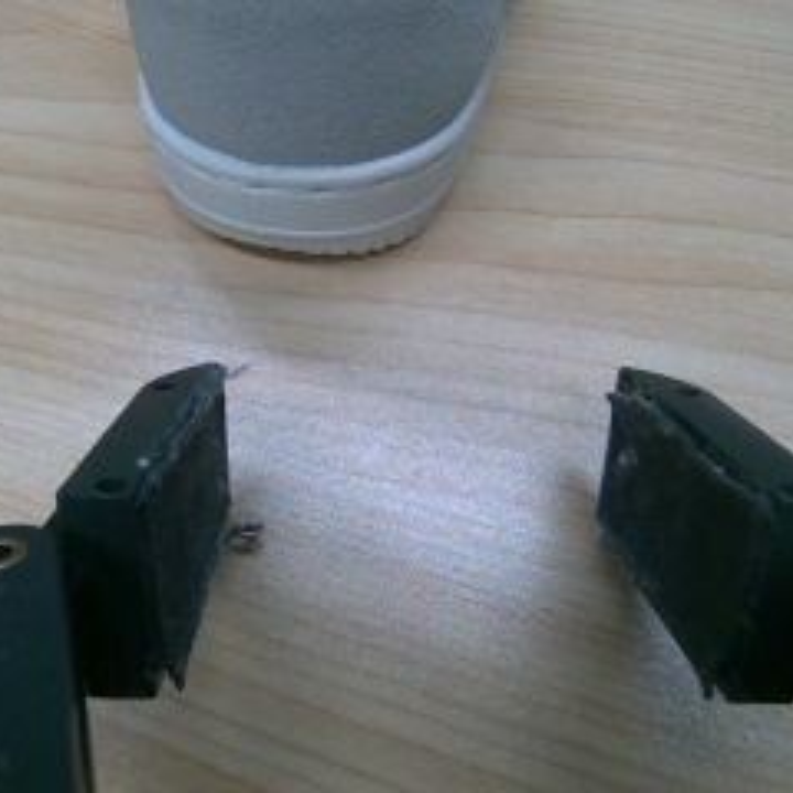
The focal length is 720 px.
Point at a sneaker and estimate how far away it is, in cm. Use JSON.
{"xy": [315, 97], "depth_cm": 10.0}
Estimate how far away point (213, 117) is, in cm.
10.6
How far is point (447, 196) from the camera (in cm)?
13.8
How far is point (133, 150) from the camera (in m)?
0.143
